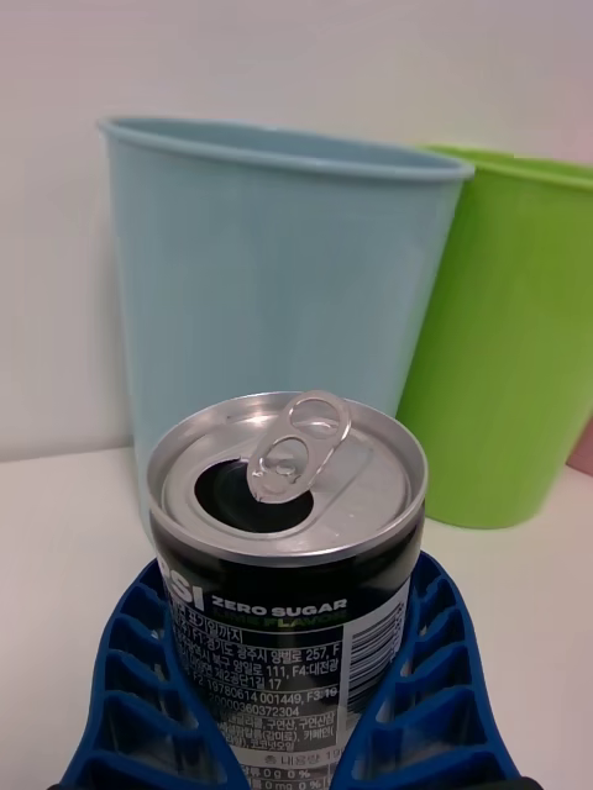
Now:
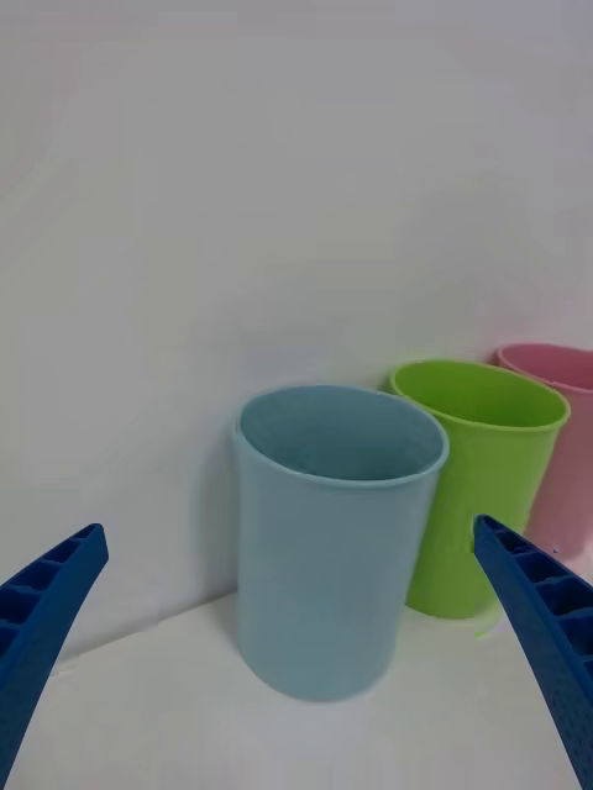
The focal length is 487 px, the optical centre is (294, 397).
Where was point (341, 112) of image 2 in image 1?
out of view
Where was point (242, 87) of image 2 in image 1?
out of view
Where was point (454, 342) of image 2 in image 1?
[540, 124]
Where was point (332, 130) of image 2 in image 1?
out of view
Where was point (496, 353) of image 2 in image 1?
out of view
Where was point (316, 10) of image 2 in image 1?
out of view
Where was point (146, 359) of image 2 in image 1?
out of view
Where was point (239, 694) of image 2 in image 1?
[120, 549]
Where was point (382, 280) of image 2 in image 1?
out of view
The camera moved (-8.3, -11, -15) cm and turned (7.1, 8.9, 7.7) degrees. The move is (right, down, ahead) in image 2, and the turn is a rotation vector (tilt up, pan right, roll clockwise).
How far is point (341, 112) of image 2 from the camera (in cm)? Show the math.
Match in image 1: out of view, so can't triangulate
Depth by eye ~ 37.5 cm
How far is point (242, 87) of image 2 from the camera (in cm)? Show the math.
Match in image 1: out of view, so can't triangulate
Depth by eye ~ 33.1 cm
